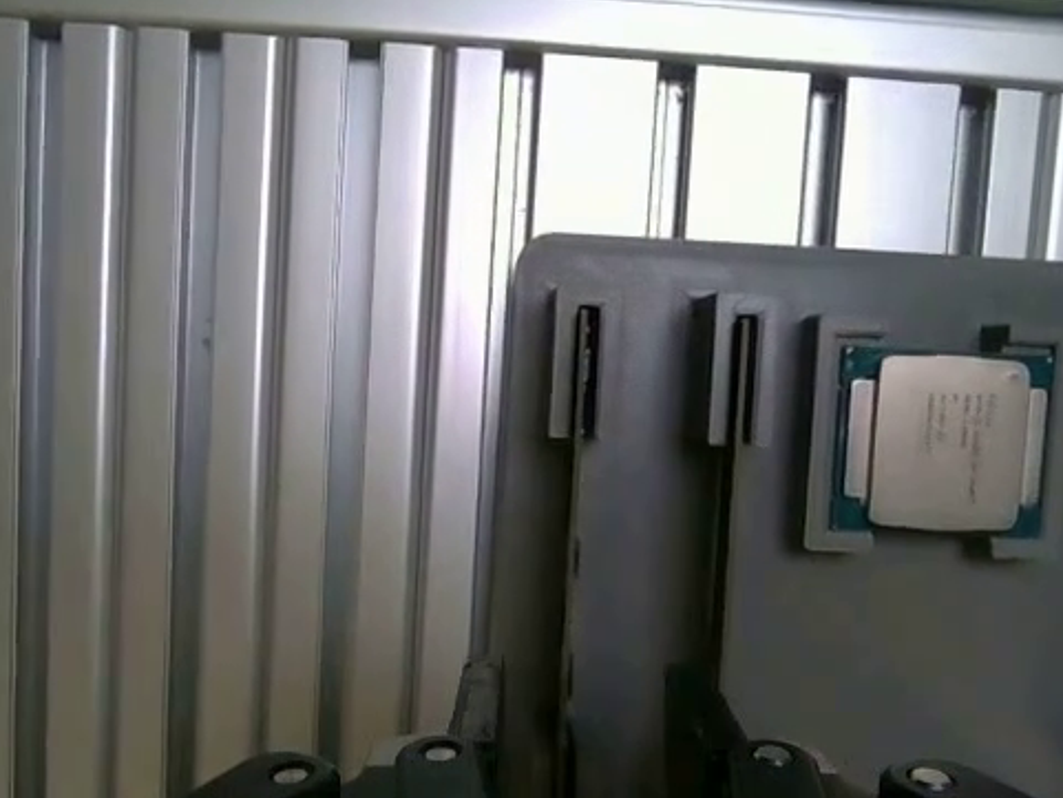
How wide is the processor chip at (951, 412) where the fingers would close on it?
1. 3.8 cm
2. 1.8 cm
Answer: 1
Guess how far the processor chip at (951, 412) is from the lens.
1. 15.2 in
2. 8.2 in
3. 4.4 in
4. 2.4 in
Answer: 2
